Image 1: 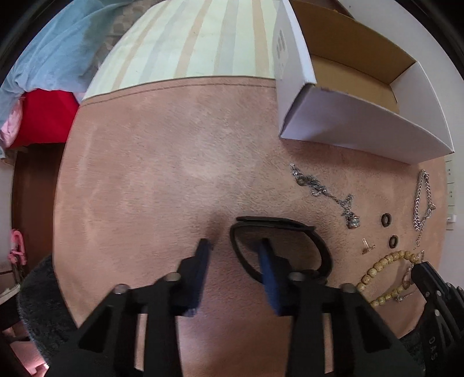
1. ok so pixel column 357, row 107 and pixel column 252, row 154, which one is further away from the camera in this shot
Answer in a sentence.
Of pixel column 357, row 107 and pixel column 252, row 154, the more remote from the camera is pixel column 252, row 154.
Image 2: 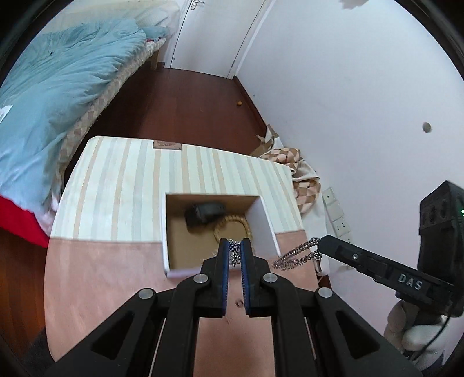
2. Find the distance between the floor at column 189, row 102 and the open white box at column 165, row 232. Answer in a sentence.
The open white box at column 165, row 232 lies at a distance from the floor at column 189, row 102 of about 1.480 m.
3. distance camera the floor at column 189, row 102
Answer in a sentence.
The distance from the camera to the floor at column 189, row 102 is 1.375 m.
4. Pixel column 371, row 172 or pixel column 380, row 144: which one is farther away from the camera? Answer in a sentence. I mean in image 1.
Given pixel column 371, row 172 and pixel column 380, row 144, the farther one from the lens is pixel column 371, row 172.
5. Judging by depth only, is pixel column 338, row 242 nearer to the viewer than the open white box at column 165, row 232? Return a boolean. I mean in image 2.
True
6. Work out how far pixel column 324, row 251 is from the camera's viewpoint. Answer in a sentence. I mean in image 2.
The distance between the lens and pixel column 324, row 251 is 0.147 m.
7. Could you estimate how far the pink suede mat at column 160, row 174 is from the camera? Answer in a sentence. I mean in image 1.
From the lens, the pink suede mat at column 160, row 174 is about 0.132 m away.
